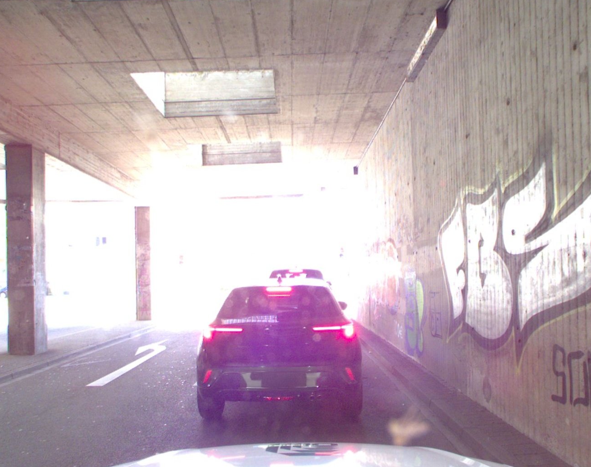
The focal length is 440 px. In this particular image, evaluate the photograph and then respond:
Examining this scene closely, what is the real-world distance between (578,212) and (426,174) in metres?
3.77

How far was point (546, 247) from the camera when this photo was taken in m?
3.58

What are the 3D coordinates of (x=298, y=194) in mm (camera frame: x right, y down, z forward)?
(129, -1468, 17902)

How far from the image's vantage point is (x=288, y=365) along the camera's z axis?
4.18 metres

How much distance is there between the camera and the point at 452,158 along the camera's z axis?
568 centimetres

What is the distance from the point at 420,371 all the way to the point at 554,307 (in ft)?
11.0

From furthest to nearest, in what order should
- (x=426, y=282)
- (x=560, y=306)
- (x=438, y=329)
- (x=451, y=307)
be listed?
(x=426, y=282), (x=438, y=329), (x=451, y=307), (x=560, y=306)

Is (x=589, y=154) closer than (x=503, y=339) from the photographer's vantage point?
Yes

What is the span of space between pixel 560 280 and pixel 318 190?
45.4ft

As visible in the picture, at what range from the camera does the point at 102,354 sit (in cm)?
885

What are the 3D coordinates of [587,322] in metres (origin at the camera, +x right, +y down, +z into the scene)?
(2.03, 0.62, 3.02)

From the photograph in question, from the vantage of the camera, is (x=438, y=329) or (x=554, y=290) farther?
(x=438, y=329)

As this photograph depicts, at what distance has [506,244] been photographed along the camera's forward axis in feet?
13.8

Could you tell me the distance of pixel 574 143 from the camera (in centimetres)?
326

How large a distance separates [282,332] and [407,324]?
165 inches

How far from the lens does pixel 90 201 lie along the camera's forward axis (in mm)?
17873

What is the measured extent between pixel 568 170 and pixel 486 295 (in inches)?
68.4

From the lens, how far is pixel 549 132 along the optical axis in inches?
141

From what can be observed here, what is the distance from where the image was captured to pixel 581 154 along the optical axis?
3.18m

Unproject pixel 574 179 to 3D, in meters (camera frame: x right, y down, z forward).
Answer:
(2.04, -0.37, 3.26)

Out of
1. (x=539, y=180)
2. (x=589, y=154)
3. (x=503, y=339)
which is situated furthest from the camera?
(x=503, y=339)

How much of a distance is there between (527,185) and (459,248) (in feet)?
5.37

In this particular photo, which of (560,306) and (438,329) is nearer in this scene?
(560,306)
